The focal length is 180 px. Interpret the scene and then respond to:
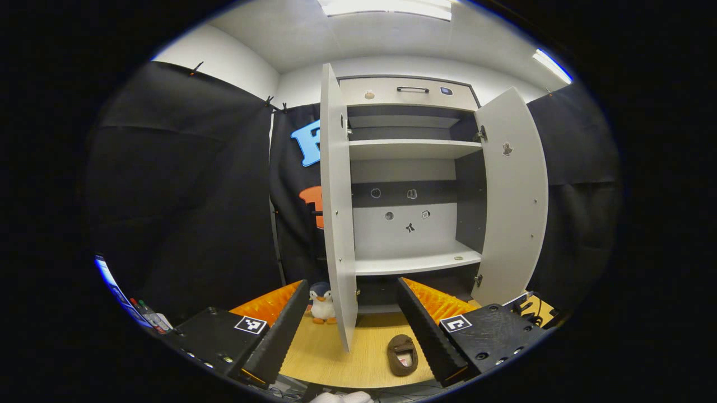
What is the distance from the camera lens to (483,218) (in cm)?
50.8

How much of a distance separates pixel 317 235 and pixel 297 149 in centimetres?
60.4

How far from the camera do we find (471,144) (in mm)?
466

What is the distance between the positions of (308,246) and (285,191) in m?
0.404

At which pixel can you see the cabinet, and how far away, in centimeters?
(411,184), 76.0 centimeters

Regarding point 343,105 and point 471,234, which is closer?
point 343,105

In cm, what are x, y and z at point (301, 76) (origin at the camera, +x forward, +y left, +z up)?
(116.6, 51.0, 131.1)

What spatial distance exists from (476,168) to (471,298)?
54.9 centimetres

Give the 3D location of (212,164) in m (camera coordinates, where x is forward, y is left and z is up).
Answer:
(0.549, 0.609, 0.188)

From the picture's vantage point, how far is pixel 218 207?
0.595 m

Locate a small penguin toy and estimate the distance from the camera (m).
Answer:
[321, 303], 0.592 m

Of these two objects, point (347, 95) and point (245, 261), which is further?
point (245, 261)

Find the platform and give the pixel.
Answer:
(336, 358)

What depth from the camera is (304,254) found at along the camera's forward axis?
104.7 cm

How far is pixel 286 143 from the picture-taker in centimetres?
97.5

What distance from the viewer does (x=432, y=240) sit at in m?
0.770

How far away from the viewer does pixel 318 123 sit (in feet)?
3.207

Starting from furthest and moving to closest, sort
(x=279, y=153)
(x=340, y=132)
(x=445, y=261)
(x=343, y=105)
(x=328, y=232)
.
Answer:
(x=279, y=153)
(x=445, y=261)
(x=343, y=105)
(x=340, y=132)
(x=328, y=232)

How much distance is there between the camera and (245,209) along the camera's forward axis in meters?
0.755

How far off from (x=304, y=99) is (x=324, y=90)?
1.070m
